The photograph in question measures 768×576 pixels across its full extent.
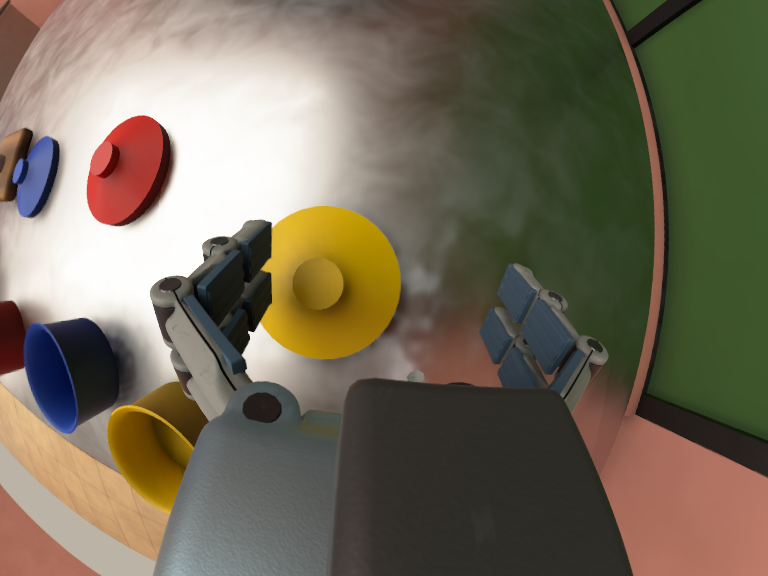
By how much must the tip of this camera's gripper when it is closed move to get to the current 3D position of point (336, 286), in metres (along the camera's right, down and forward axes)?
(-0.027, 0.002, 0.006)

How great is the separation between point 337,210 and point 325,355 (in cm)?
9.2

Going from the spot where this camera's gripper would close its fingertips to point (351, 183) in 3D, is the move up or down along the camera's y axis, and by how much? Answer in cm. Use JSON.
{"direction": "up", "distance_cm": 6.9}

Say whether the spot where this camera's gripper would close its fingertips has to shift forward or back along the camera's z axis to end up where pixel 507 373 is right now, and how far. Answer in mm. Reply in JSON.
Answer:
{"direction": "back", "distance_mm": 22}

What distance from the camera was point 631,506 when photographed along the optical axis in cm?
20.8

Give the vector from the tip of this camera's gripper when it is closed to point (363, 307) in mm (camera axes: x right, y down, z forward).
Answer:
(-14, 15, 25)

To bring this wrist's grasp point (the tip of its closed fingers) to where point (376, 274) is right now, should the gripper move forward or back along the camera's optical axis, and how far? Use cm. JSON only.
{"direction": "forward", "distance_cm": 2.7}

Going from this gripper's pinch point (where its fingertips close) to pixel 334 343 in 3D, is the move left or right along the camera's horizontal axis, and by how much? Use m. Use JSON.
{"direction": "left", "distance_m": 0.032}

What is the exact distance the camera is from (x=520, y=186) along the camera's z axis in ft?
0.670

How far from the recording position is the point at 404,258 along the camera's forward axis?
19.7cm

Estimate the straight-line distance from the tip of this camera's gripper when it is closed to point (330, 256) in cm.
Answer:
3.9

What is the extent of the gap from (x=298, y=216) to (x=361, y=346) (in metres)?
0.091

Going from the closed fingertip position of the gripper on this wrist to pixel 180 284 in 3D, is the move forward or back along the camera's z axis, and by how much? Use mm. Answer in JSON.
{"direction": "back", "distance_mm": 75}

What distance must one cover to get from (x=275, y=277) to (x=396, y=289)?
0.246 feet

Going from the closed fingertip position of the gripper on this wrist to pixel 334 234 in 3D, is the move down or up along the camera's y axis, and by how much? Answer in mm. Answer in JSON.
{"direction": "up", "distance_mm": 29}

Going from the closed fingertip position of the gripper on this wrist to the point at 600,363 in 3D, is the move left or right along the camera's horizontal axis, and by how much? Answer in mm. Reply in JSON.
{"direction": "right", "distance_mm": 77}

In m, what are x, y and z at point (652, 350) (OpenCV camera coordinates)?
(0.353, 0.082, 0.265)

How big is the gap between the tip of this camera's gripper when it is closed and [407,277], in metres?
0.050

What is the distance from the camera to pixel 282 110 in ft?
0.603

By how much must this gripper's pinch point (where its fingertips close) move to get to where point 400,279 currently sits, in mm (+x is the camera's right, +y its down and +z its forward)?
(10, -3, 48)
